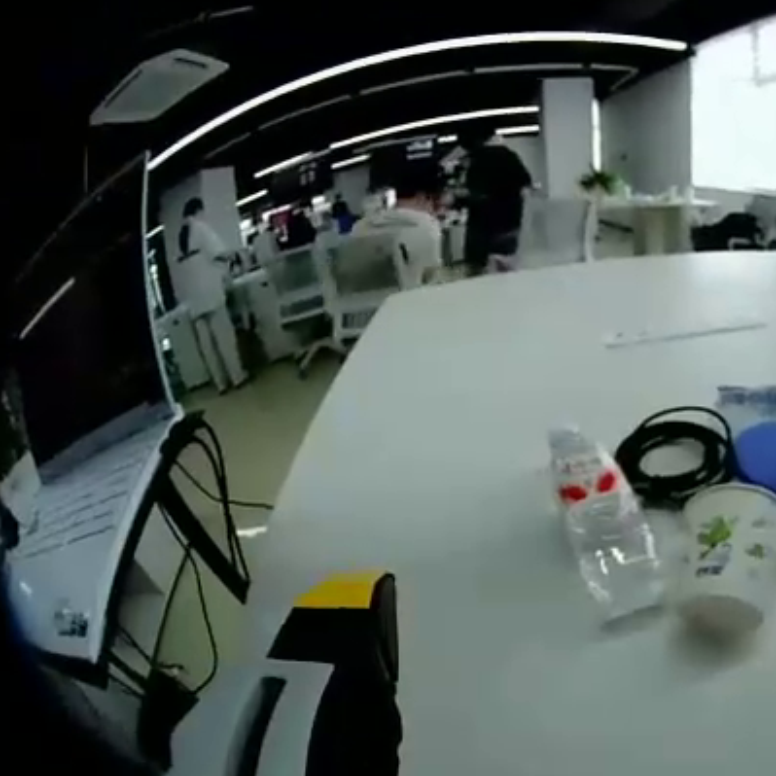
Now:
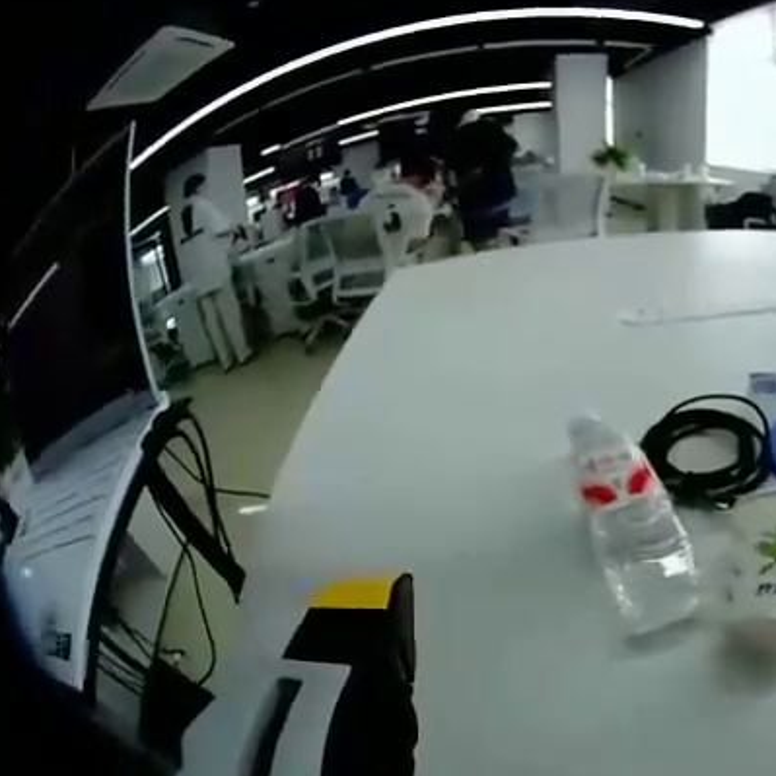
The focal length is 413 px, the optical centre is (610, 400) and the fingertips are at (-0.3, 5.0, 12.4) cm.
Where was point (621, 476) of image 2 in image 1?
[591, 477]
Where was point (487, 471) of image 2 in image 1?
[475, 480]
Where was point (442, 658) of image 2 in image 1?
[429, 648]
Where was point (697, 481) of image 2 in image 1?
[663, 484]
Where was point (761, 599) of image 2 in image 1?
[701, 581]
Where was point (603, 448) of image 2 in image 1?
[578, 454]
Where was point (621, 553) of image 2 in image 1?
[594, 546]
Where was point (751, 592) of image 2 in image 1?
[693, 575]
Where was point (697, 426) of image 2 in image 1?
[666, 437]
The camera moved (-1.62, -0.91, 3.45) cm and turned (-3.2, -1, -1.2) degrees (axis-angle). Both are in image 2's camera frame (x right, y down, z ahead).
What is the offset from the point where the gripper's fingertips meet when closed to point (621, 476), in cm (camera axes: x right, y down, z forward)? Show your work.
Same point in image 1: (591, 477)
Lens distortion: small
Without the rotation = (591, 477) rotated by (3.2, 1, 1.2) degrees = (597, 453)
Disparity in x = 597 − 621 = -24 px
Pixels from centre = 597 − 610 = -13 px
Depth = (focal length × move right − pixels from centre × move ahead) ÷ disparity = (413 × (-1.62) − (-13) × 3.45) ÷ (-24) = (-669.06 − (-44.85)) ÷ (-24) = -624.21 ÷ (-24) = 26.0 cm
Right of the camera = (x − centre x) × depth ÷ focal length = (621 − 610) × 26.0 ÷ 413 = 0.7 cm
Down from the camera = (y − centre y) × depth ÷ focal length = (476 − 400) × 26.0 ÷ 413 = 4.8 cm
From the fingertips = (right, down, depth) − fingertips = (0.7, 4.8, 26.0) − (-0.3, 5.0, 12.4) = (1.0, -0.2, 13.6) cm
Between the fingers? no
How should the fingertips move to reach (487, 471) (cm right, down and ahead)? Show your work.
Same point in image 1: (475, 480)
Lens distortion: too large to triangulate
Depth by eye ≈ 33.9 cm
Right of the camera ≈ -10.6 cm
Down from the camera ≈ 6.0 cm
From the fingertips = (right, down, depth) − fingertips = (-10.6, 6.0, 33.9) − (-0.3, 5.0, 12.4) = (-10.3, 1.0, 21.5) cm
Between the fingers? no
